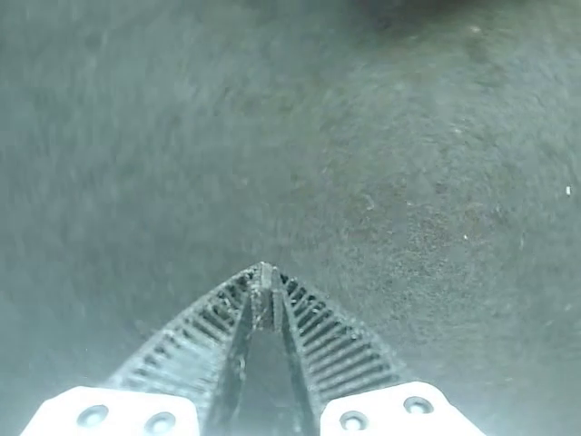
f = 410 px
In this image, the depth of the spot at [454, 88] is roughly 13.9 cm.
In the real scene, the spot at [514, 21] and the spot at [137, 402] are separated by 15.8 cm, point to point.
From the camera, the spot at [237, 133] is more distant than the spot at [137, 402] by 7.4 cm.
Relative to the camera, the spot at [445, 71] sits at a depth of 14.1 cm.
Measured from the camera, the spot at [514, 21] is 14.0 cm away.
